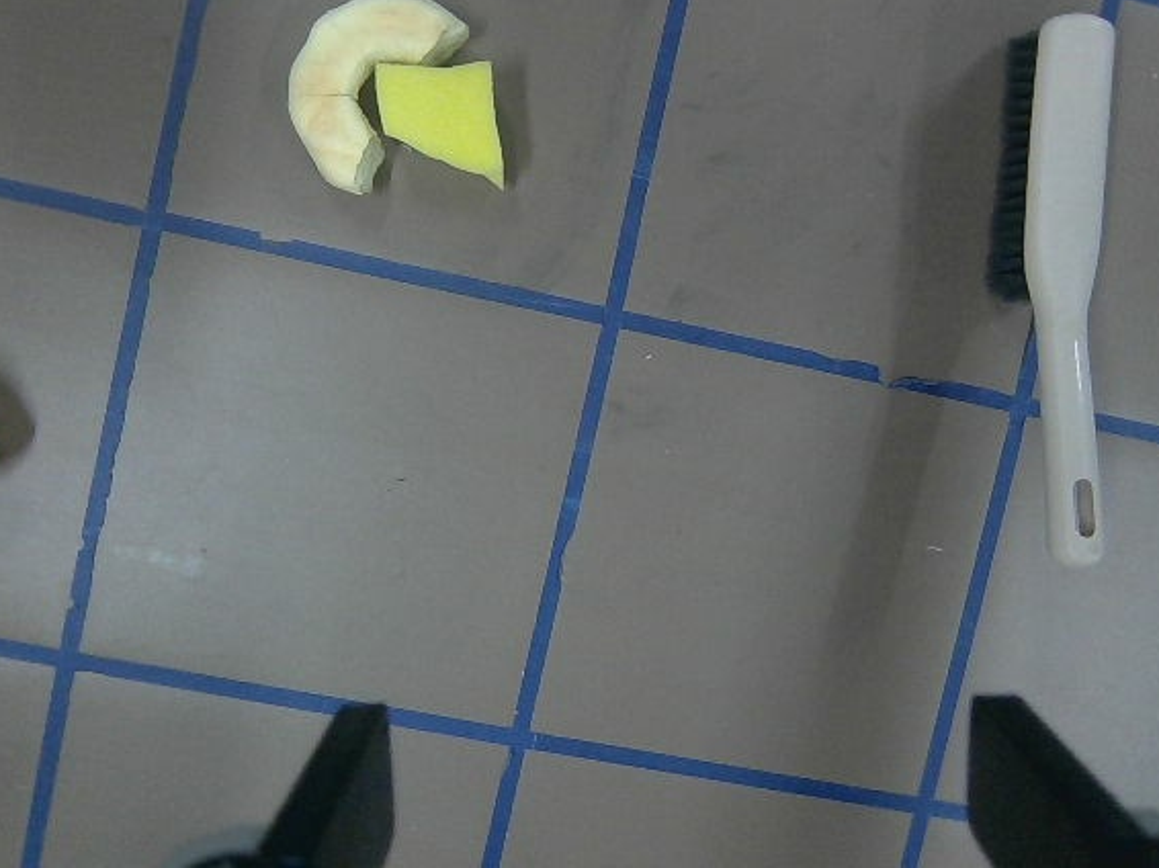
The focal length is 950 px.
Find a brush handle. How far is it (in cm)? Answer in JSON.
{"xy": [1076, 44], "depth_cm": 47.4}
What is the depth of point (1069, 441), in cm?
46.2
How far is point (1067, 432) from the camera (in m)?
0.463
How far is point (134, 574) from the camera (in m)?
0.501
